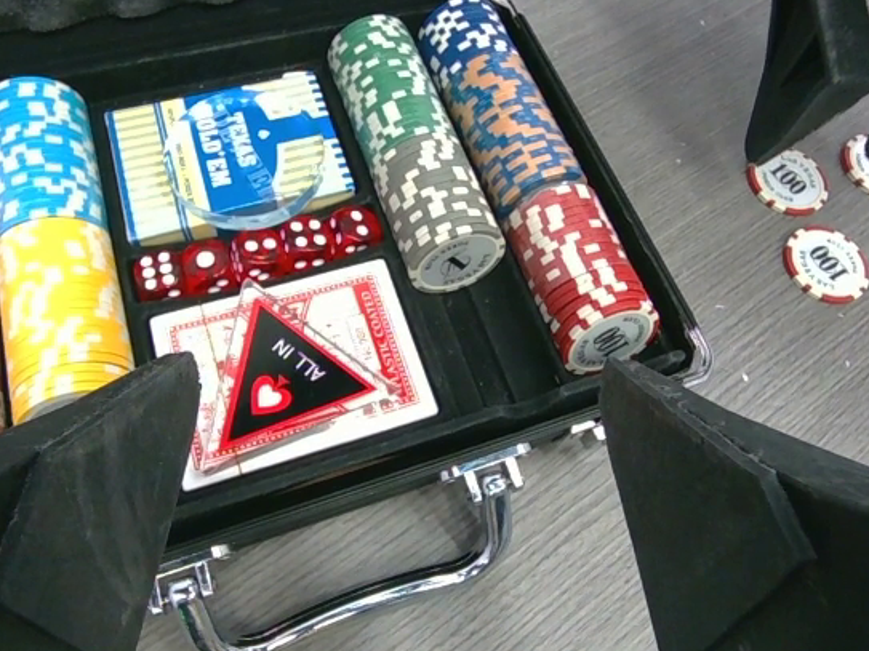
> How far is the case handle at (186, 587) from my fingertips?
11.4 cm
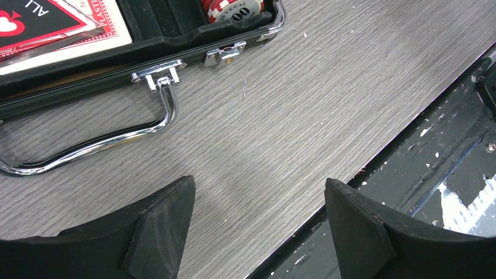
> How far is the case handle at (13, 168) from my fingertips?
14.5 cm
